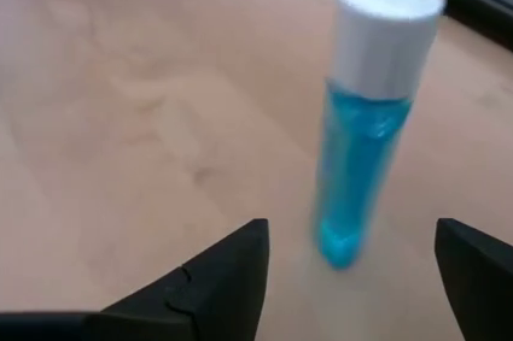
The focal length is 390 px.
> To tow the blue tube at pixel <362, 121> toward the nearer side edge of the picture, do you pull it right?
yes
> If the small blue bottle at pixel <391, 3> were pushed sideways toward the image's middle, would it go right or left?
left
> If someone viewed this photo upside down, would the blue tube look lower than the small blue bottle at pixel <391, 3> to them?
no
